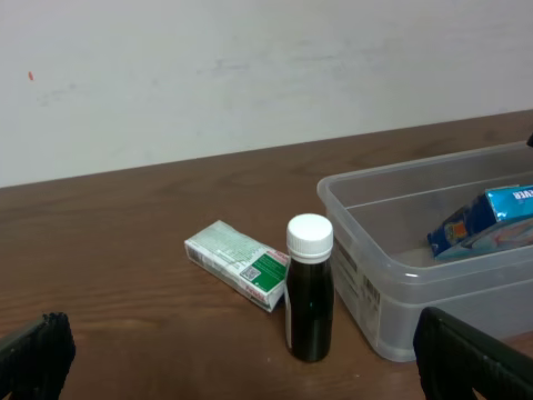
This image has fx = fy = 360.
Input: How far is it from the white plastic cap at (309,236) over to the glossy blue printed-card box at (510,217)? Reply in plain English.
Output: About 16.0 centimetres apart.
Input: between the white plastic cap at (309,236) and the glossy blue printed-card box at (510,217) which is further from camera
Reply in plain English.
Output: The glossy blue printed-card box is more distant.
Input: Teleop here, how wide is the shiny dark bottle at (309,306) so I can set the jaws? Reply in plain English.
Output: I'd estimate 3.3 centimetres.
